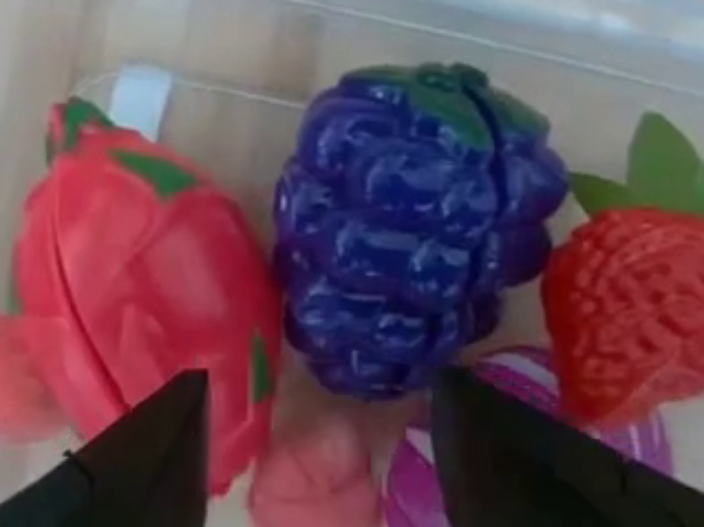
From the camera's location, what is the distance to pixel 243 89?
0.155m

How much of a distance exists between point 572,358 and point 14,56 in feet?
0.436

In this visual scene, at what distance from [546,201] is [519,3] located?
0.194ft

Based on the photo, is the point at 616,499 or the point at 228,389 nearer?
the point at 616,499

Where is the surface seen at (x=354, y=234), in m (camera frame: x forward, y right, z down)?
(0.115, 0.000, -0.005)

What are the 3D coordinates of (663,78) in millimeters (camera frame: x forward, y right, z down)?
(157, 63, -38)

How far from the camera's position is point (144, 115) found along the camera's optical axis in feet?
0.508

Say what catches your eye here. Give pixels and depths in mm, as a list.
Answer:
- red strawberry (656, 305): 107 mm

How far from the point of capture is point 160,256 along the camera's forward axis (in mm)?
115

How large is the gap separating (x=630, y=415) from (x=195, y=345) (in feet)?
0.221

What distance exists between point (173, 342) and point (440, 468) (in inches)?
1.85

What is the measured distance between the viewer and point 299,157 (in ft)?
0.406

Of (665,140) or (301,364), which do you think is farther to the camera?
(301,364)

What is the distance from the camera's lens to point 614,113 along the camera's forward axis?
0.158 m

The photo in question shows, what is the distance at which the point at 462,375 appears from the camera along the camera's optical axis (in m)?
0.104

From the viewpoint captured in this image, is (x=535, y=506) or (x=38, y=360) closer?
(x=535, y=506)

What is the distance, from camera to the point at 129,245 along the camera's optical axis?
113 mm

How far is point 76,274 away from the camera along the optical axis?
0.373 feet
